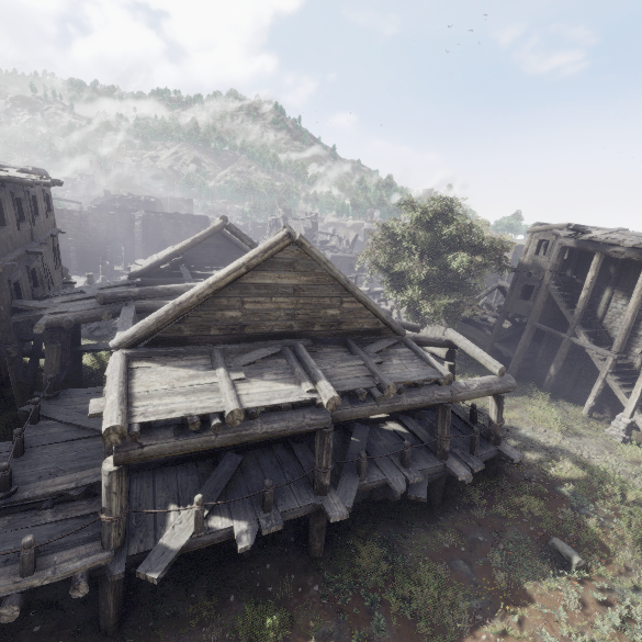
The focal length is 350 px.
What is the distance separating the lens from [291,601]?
8026 mm

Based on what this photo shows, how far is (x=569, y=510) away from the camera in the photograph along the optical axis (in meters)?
10.4

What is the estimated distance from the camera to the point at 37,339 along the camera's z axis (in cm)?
1454

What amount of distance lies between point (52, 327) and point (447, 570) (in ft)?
44.4

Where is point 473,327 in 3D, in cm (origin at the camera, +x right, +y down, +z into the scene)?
(1155, 49, 2686)

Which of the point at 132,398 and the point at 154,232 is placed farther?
the point at 154,232

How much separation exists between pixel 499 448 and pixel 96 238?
45564 mm

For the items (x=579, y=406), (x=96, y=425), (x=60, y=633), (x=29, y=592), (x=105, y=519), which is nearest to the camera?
(x=105, y=519)

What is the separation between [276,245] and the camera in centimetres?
915

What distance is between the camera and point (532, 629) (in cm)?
746

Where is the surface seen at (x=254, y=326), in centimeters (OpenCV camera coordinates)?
(-186, 15, 968)

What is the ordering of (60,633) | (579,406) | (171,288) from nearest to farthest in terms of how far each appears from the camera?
1. (60,633)
2. (171,288)
3. (579,406)

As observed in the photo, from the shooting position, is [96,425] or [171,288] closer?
[96,425]

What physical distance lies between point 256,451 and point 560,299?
19386mm

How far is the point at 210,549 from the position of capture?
9.26m

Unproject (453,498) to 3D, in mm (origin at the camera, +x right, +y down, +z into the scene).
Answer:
(4242, 5697, 11370)

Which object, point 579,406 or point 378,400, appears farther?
point 579,406

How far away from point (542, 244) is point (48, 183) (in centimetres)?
2660

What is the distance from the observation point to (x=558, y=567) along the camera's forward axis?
8883 millimetres

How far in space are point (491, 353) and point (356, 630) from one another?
2136 cm

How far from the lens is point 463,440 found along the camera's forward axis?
12109 mm

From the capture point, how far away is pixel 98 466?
347 inches

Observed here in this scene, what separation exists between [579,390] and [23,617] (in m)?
26.2
